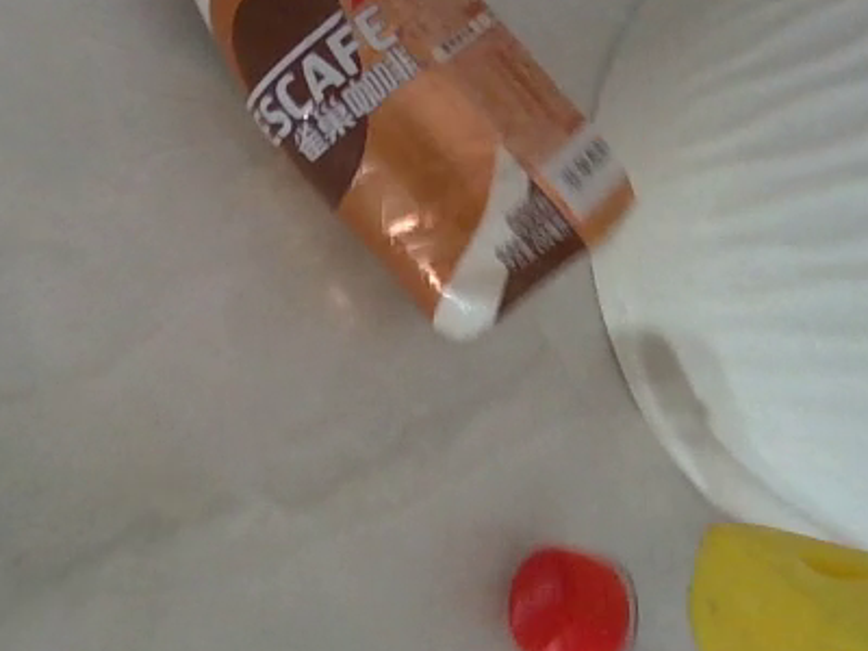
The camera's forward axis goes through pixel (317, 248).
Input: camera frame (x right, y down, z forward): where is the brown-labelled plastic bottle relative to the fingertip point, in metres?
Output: (0.009, -0.067, 0.085)
